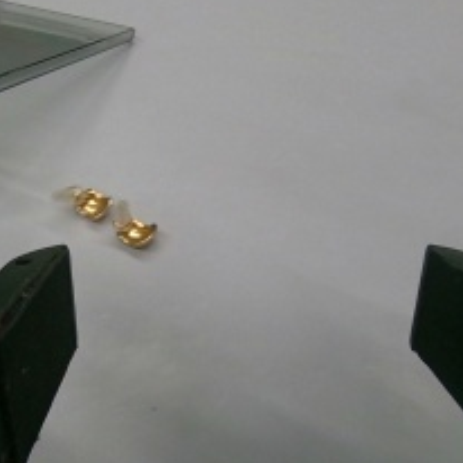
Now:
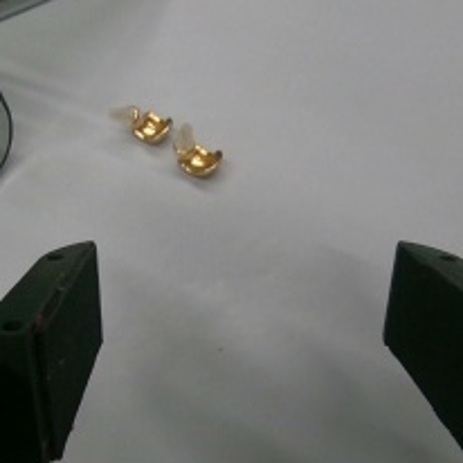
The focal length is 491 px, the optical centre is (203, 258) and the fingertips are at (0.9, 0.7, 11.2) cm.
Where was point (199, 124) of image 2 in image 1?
[135, 200]
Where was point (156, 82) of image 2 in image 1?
[98, 163]
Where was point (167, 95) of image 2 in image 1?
[108, 174]
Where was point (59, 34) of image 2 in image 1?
[8, 121]
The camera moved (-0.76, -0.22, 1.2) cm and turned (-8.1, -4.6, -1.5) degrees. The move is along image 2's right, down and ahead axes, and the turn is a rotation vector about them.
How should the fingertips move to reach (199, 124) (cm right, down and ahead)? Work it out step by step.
Match in image 1: (135, 200)
Lens distortion: small
Corrected for the turn = (135, 200) rotated by (8.1, 4.6, 1.5) degrees = (176, 127)
Parallax in x = 176 - 199 = -23 px
Pixels from centre = 176 - 203 = -27 px
Depth = (focal length × move right - pixels from centre × move ahead) / parallax = (491 × (-0.76) - (-27) × 1.2) / (-23) = (-373.16 - (-32.4)) / (-23) = -340.76 / (-23) = 14.8 cm
Right of the camera = (x - centre x) × depth / focal length = (199 - 203) × 14.8 / 491 = -0.1 cm
Down from the camera = (y - centre y) × depth / focal length = (124 - 258) × 14.8 / 491 = -4.0 cm
From the fingertips = (right, down, depth) - fingertips = (-0.1, -4.0, 14.8) - (0.9, 0.7, 11.2) = (-1.0, -4.7, 3.6) cm
Is that point where the fingertips would close? no
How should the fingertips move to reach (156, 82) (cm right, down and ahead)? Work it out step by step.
Match in image 1: (98, 163)
Lens distortion: small
Corrected for the turn = (98, 163) rotated by (8.1, 4.6, 1.5) degrees = (139, 88)
Parallax in x = 139 - 156 = -17 px
Pixels from centre = 139 - 203 = -64 px
Depth = (focal length × move right - pixels from centre × move ahead) / parallax = (491 × (-0.76) - (-64) × 1.2) / (-17) = (-373.16 - (-76.8)) / (-17) = -296.36 / (-17) = 17.4 cm
Right of the camera = (x - centre x) × depth / focal length = (156 - 203) × 17.4 / 491 = -1.7 cm
Down from the camera = (y - centre y) × depth / focal length = (82 - 258) × 17.4 / 491 = -6.2 cm
From the fingertips = (right, down, depth) - fingertips = (-1.7, -6.2, 17.4) - (0.9, 0.7, 11.2) = (-2.6, -6.9, 6.2) cm
Is that point where the fingertips would close? no
